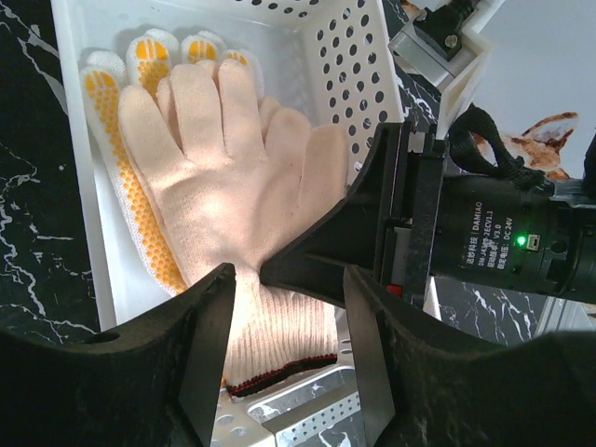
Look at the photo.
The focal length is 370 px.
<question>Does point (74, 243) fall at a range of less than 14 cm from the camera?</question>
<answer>No</answer>
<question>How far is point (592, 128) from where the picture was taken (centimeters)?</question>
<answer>It's roughly 44.7 cm from the lens.</answer>
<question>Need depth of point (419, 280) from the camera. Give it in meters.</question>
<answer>It's 0.170 m away.</answer>
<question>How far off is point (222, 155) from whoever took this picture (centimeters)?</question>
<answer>It's 23.3 cm away.</answer>
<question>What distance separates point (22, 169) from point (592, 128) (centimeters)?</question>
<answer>Around 58.5 cm, point to point.</answer>
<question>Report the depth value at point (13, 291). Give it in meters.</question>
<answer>The camera is 0.191 m from point (13, 291).</answer>
